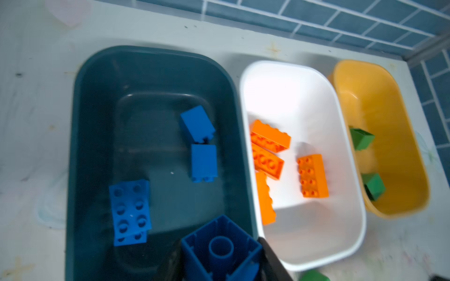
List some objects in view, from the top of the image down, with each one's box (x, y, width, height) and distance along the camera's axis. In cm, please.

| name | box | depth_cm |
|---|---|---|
| dark teal plastic bin | [66, 46, 191, 235] | 21.5 |
| yellow plastic bin | [329, 60, 101, 158] | 31.3 |
| white plastic bin | [240, 61, 126, 210] | 28.1 |
| orange toy brick | [250, 120, 41, 33] | 23.0 |
| green toy brick | [350, 128, 25, 23] | 29.6 |
| orange toy brick | [252, 143, 32, 37] | 24.3 |
| orange toy brick | [297, 154, 32, 44] | 24.3 |
| orange toy brick | [255, 172, 21, 53] | 20.8 |
| green toy brick | [361, 173, 24, 28] | 27.2 |

